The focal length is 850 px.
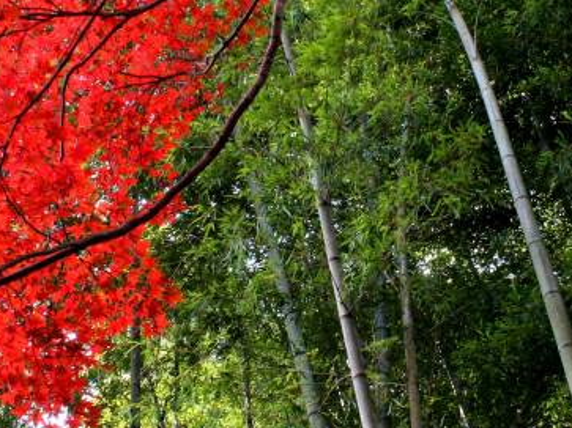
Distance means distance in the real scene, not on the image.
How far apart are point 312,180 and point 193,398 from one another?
7.14 ft

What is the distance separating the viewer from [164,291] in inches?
128

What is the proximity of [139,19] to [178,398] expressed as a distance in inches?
119

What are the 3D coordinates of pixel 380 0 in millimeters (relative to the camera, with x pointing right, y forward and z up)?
(541, 4841, 1200)

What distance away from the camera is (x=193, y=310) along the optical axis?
5341 millimetres

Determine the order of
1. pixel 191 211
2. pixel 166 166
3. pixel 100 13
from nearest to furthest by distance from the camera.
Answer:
1. pixel 100 13
2. pixel 166 166
3. pixel 191 211

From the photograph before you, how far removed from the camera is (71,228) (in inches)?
114

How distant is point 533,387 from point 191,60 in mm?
3418

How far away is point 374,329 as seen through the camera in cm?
512

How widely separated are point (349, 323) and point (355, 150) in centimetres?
114

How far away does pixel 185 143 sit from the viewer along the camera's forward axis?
17.2ft

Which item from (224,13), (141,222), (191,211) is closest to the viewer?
(141,222)

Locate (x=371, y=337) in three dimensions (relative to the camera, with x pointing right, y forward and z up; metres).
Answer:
(0.53, 5.16, -0.76)

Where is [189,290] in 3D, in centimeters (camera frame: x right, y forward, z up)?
(-59, 538, -48)

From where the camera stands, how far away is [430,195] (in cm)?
436

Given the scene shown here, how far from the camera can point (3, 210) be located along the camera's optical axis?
284 centimetres

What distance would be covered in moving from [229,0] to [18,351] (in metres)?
1.62

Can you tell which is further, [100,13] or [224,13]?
[224,13]

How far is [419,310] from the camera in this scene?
5.14 meters

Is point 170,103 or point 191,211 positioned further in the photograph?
point 191,211

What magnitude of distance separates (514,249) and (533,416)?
4.12ft

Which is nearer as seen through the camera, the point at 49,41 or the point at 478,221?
the point at 49,41

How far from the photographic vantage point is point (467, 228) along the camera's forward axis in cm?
572
